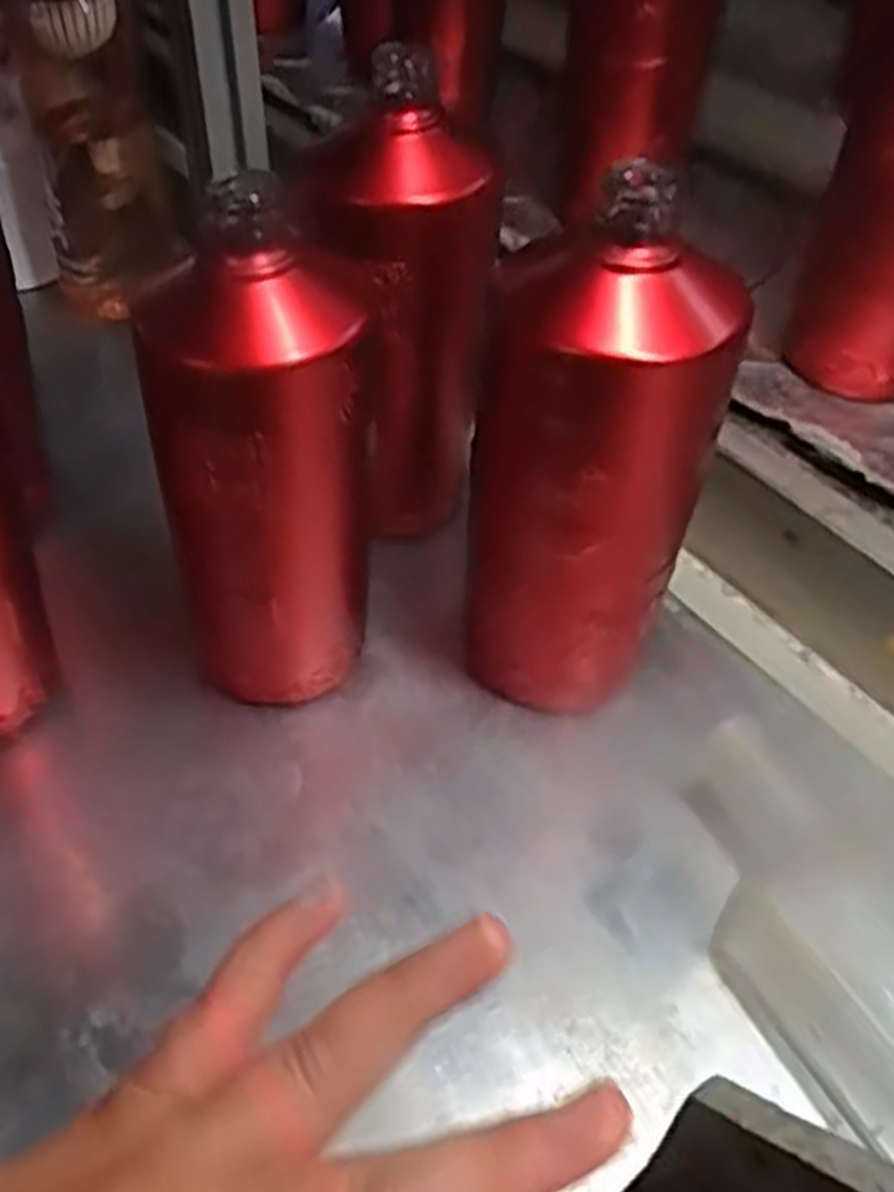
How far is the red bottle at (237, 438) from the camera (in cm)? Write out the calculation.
Edge pixels: (251, 170), (251, 704)
Real span ~ 20.1 cm
Apparent span = 704 - 170 = 534 px
Focal length ~ 1060 px
Depth = focal length * real span / apparent span = 1060 * 20.1 / 534 = 39.9 cm
